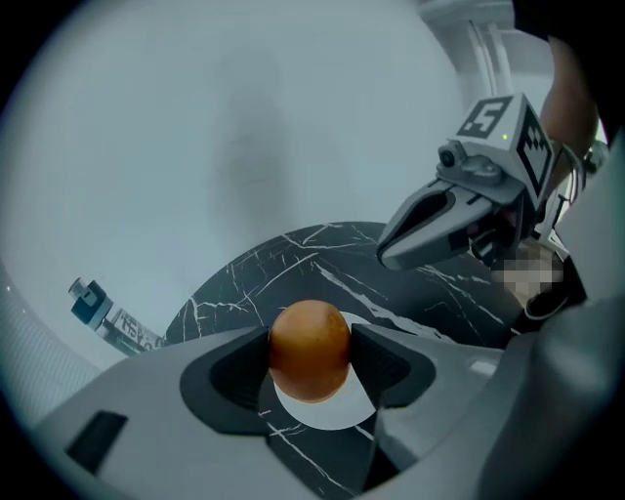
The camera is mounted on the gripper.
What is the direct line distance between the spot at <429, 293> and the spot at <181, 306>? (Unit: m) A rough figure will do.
Around 0.85 m

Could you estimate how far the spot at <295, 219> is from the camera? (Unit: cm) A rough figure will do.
Around 56 cm

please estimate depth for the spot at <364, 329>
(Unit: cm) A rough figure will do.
Around 8 cm

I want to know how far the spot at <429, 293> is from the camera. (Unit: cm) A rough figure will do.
Around 19 cm

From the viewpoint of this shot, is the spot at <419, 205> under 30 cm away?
Yes

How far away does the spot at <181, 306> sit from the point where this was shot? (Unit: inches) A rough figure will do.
Around 20 in

